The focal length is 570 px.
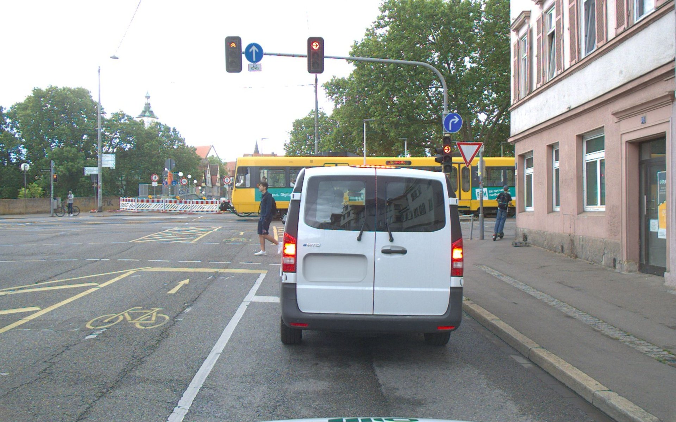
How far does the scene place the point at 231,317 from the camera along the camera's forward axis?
24.4ft

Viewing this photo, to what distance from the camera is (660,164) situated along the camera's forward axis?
10.8m

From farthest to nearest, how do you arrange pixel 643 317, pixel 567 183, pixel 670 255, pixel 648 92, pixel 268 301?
pixel 567 183
pixel 648 92
pixel 670 255
pixel 268 301
pixel 643 317

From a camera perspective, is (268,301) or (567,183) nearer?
(268,301)

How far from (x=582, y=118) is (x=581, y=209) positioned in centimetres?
213

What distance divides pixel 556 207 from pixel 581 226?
90.6 inches

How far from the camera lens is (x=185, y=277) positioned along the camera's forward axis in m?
10.9

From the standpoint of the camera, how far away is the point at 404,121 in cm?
4189

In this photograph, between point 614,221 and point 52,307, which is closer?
point 52,307

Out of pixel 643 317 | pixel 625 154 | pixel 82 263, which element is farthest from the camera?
pixel 82 263

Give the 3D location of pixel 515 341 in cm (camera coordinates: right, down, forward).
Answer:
(195, 145, 646)

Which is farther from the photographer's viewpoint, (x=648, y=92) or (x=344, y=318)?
(x=648, y=92)

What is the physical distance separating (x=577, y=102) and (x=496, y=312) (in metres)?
8.39

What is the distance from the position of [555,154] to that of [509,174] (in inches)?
808

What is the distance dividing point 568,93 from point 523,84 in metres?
4.27

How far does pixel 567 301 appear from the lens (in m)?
8.73

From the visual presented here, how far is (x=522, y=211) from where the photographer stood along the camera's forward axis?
62.5 ft

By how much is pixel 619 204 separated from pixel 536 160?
5510 mm

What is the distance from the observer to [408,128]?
4205 centimetres

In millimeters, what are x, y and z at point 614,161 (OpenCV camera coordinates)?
(5759, -925, 12098)

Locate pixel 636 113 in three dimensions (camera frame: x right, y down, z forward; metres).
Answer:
(5.68, -1.75, 11.03)

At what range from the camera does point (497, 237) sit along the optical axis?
812 inches

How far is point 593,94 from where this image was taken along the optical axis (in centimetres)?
1314
